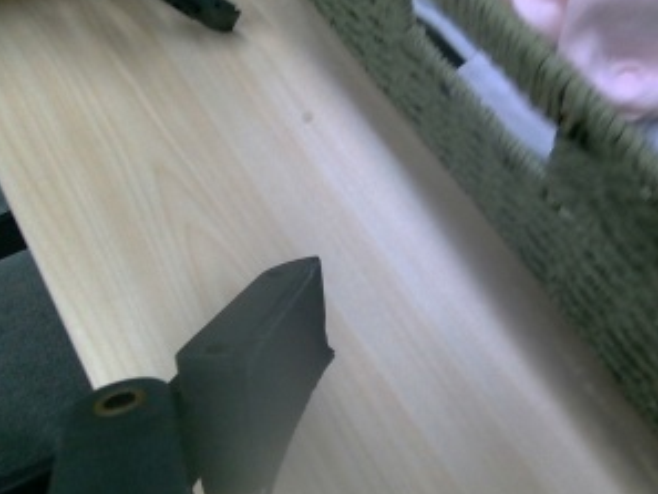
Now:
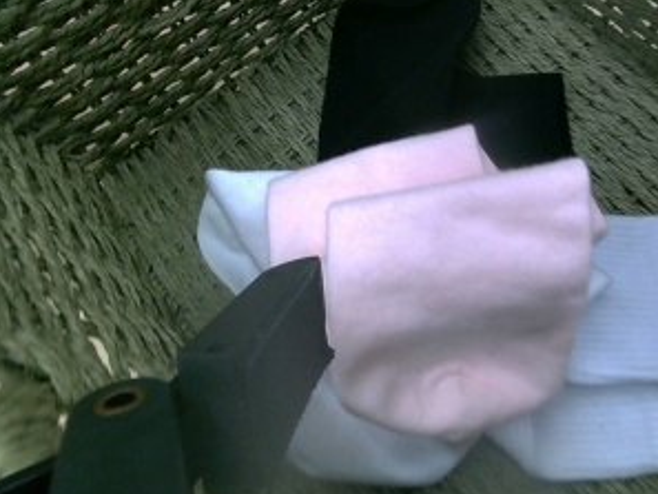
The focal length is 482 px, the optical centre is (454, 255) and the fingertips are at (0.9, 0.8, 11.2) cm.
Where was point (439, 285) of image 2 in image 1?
out of view
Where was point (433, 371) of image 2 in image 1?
[618, 62]
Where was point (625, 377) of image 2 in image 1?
out of view
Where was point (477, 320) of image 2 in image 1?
out of view
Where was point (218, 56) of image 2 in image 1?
out of view
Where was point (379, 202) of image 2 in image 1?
out of view
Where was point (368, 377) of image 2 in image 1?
[582, 40]
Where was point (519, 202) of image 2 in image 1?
out of view
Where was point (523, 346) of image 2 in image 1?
out of view
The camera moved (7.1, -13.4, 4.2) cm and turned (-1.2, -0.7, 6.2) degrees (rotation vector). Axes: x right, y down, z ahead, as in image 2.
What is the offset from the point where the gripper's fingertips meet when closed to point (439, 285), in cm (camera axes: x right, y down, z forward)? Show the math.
In image 1: out of view, so can't triangulate
Depth ≈ 14.3 cm
Right of the camera = (x - centre x) · depth / focal length = (439 - 454) · 14.3 / 482 = -0.4 cm
Down from the camera = (y - centre y) · depth / focal length = (285 - 255) · 14.3 / 482 = 0.9 cm
Offset = (right, down, depth) - fingertips = (-0.4, 0.9, 14.3) - (0.9, 0.8, 11.2) = (-1.3, 0.1, 3.1) cm
Would closing now pinch that exact spot? no
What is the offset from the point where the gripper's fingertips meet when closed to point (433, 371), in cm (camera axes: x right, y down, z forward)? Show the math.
In image 1: (618, 62)
Lens distortion: small
With the camera's turn undone = (618, 62) rotated by (1.2, 0.7, -6.2) degrees = (603, 32)
Disparity in y = 32 - 371 = -339 px
Pixels from centre = 32 - 255 = -223 px
Depth = (focal length · move down - pixels from centre · move ahead) / disparity = (482 · (-13.4) - (-223) · 4.2) / (-339) = (-6458.8 - (-936.6)) / (-339) = -5522.2 / (-339) = 16.3 cm
Right of the camera = (x - centre x) · depth / focal length = (433 - 454) · 16.3 / 482 = -0.7 cm
Down from the camera = (y - centre y) · depth / focal length = (371 - 255) · 16.3 / 482 = 3.9 cm
Offset = (right, down, depth) - fingertips = (-0.7, 3.9, 16.3) - (0.9, 0.8, 11.2) = (-1.6, 3.1, 5.1) cm
Would closing now pinch that exact spot? no
